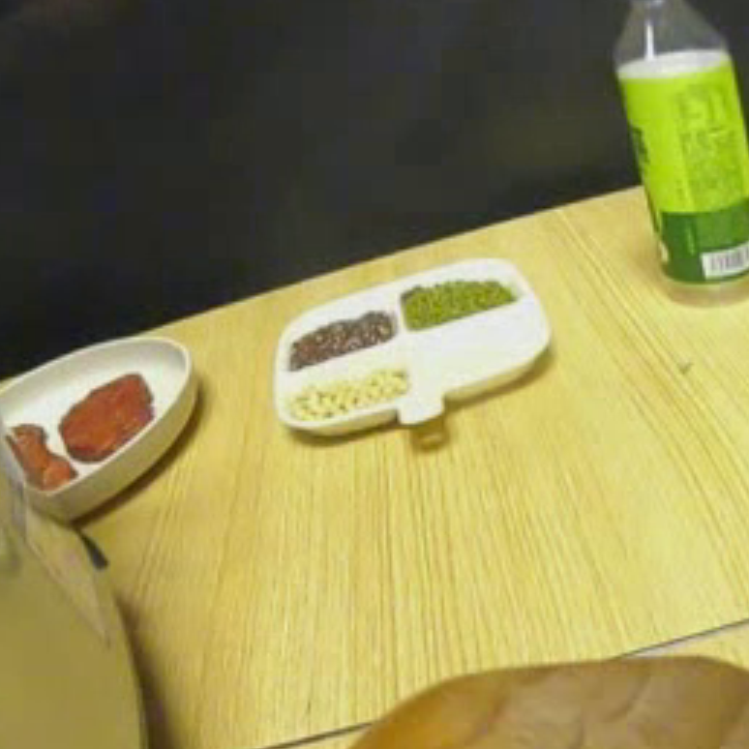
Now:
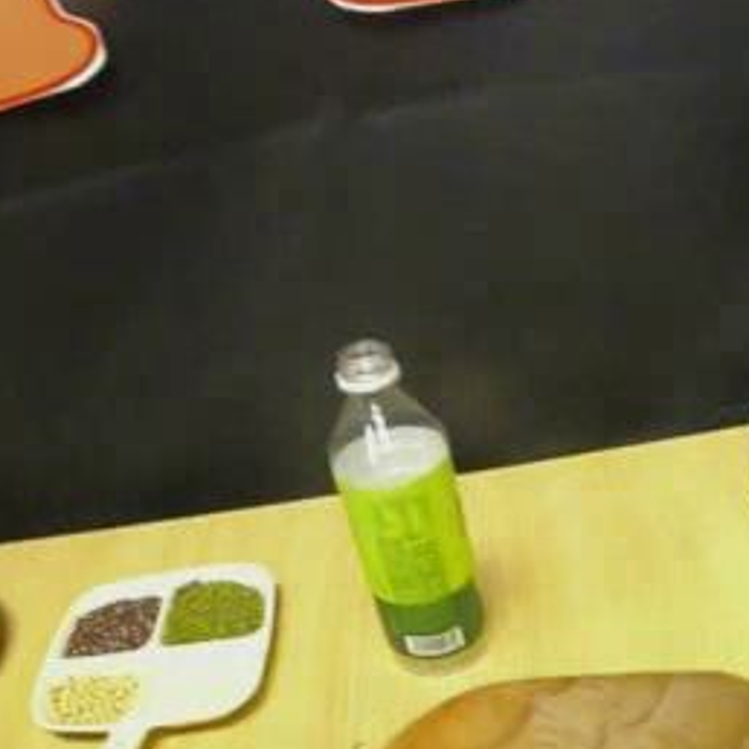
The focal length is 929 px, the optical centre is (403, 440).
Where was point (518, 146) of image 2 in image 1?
out of view
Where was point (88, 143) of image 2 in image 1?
out of view
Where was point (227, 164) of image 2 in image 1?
out of view
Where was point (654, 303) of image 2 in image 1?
out of view
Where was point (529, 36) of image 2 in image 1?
out of view
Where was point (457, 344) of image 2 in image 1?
hidden
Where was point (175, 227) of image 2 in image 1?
out of view
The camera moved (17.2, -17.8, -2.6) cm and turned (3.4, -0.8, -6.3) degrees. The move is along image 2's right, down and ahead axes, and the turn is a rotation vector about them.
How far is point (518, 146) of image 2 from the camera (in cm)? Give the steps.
Same point in image 1: out of view, so can't triangulate
Depth ~ 59.5 cm
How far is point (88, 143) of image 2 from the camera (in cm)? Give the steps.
Same point in image 1: out of view, so can't triangulate
Depth ~ 59.8 cm
